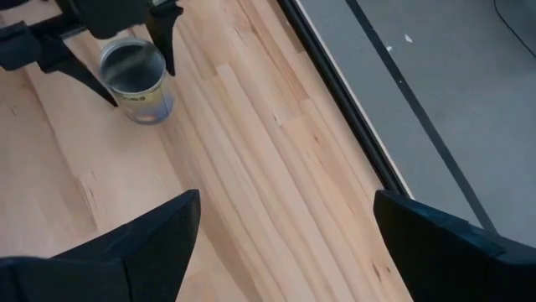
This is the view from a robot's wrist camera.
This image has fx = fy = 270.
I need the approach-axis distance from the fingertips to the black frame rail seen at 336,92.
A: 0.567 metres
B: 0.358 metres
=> B
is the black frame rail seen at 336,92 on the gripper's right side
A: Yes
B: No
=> A
